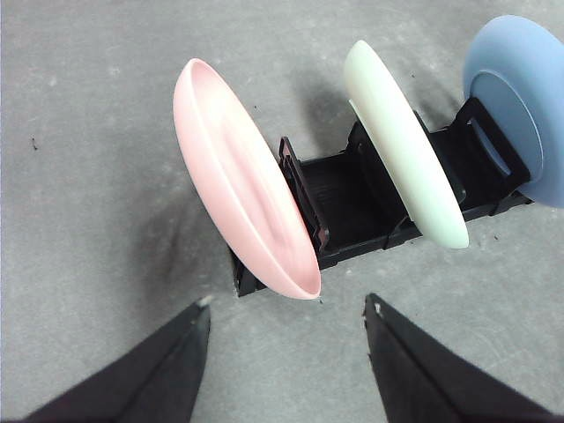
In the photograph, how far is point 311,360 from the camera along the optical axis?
1.165ft

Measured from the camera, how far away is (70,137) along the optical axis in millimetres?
417

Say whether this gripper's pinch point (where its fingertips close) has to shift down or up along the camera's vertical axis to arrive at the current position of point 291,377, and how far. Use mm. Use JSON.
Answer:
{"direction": "down", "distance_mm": 113}

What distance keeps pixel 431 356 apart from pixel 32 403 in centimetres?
33.8

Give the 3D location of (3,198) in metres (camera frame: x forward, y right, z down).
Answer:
(0.376, -0.266, -0.012)

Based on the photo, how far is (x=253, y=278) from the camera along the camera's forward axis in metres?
0.342

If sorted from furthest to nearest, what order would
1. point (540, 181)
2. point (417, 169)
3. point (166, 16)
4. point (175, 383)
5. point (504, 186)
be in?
1. point (166, 16)
2. point (504, 186)
3. point (540, 181)
4. point (417, 169)
5. point (175, 383)

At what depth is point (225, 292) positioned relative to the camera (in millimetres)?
370

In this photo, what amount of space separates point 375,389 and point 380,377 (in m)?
0.274

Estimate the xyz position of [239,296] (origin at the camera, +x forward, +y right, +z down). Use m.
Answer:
(0.368, -0.046, 0.078)

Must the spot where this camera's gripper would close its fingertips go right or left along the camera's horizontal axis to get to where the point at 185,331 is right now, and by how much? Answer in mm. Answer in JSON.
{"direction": "left", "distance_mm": 26}

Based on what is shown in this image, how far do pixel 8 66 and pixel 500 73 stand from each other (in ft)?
1.691

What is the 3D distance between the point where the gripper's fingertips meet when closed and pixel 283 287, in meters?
0.129

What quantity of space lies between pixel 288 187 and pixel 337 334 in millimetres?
145

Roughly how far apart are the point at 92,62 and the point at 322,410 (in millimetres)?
445

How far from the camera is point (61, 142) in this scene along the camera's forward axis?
412 millimetres

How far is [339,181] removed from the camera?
0.437m

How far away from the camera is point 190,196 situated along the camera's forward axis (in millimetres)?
408

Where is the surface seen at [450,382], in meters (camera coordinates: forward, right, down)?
(0.076, 0.030, 0.032)

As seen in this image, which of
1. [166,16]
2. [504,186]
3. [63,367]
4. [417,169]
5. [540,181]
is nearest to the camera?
[417,169]

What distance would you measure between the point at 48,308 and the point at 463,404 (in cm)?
35.9

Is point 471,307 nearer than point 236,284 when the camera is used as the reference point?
No

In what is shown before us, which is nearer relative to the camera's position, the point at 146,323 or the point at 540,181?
the point at 146,323

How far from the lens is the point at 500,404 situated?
69 mm

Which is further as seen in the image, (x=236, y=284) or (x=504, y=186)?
(x=504, y=186)

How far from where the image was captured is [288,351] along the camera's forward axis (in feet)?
1.166

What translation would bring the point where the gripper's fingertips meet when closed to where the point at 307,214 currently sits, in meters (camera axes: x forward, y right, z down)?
(0.232, 0.016, -0.027)
